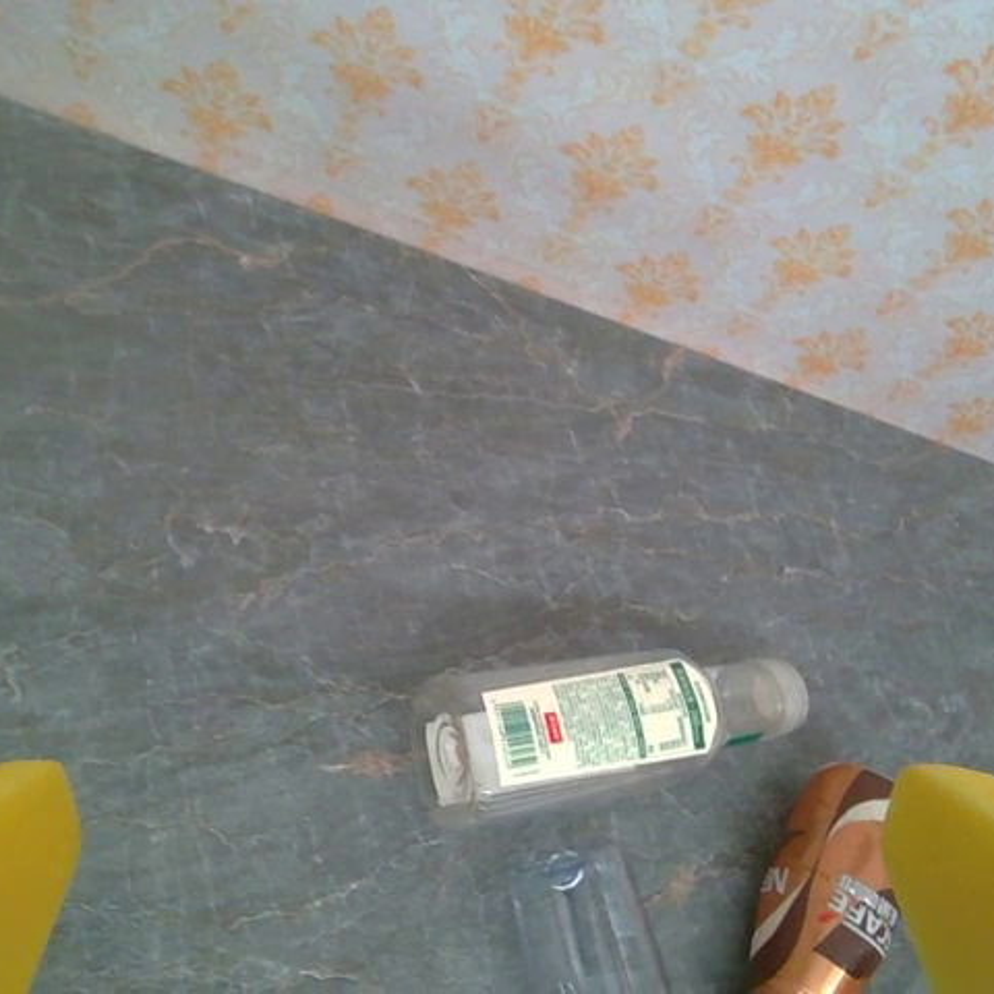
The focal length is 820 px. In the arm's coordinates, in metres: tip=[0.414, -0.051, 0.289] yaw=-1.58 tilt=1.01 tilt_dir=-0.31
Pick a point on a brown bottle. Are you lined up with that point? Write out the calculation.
Brown bottle: at (825, 916)
Where the gripper would land if it went straight down: (189, 889)
Offset right in the picture: about 0.269 m
Offset up in the picture: about -0.008 m
Picture right, in the arm's axes = (cos(yaw), sin(yaw)) = (cos(-1.58), sin(-1.58)) = (-0.009, -1.000)
Picture up, in the arm's axes = (-sin(yaw), cos(yaw)) = (1.000, -0.009)
Move = offset right * picture right + offset up * picture up = 0.269 * (-0.009, -1.000) + (-0.008) * (1.000, -0.009) = (-0.010, -0.269) m
Target = tip + move = (0.414, -0.051) + (-0.010, -0.269) = (0.404, -0.320) m
Length of the move = sqrt((-0.010)^2 + (-0.269)^2) = 0.269 m
Lined up (within 0.02 m)? 0.269 >= 0.02, so no
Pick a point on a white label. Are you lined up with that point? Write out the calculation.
White label: at (614, 719)
Where the gripper would land if it went straight down: (189, 889)
Offset right in the picture: about 0.155 m
Offset up in the picture: about 0.066 m
Picture right, in the arm's axes = (cos(yaw), sin(yaw)) = (cos(-1.58), sin(-1.58)) = (-0.009, -1.000)
Picture up, in the arm's axes = (-sin(yaw), cos(yaw)) = (1.000, -0.009)
Move = offset right * picture right + offset up * picture up = 0.155 * (-0.009, -1.000) + 0.066 * (1.000, -0.009) = (0.065, -0.156) m
Target = tip + move = (0.414, -0.051) + (0.065, -0.156) = (0.479, -0.207) m
Length of the move = sqrt(0.065^2 + (-0.156)^2) = 0.169 m
Lined up (within 0.02 m)? 0.169 >= 0.02, so no
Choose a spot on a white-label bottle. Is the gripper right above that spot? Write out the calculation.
White-label bottle: at (527, 740)
Where the gripper would land if it went straight down: (189, 889)
Offset right in the picture: about 0.114 m
Offset up in the picture: about 0.054 m
Picture right, in the arm's axes = (cos(yaw), sin(yaw)) = (cos(-1.58), sin(-1.58)) = (-0.009, -1.000)
Picture up, in the arm's axes = (-sin(yaw), cos(yaw)) = (1.000, -0.009)
Move = offset right * picture right + offset up * picture up = 0.114 * (-0.009, -1.000) + 0.054 * (1.000, -0.009) = (0.053, -0.114) m
Target = tip + move = (0.414, -0.051) + (0.053, -0.114) = (0.467, -0.165) m
Length of the move = sqrt(0.053^2 + (-0.114)^2) = 0.126 m
Lined up (within 0.02 m)? 0.126 >= 0.02, so no
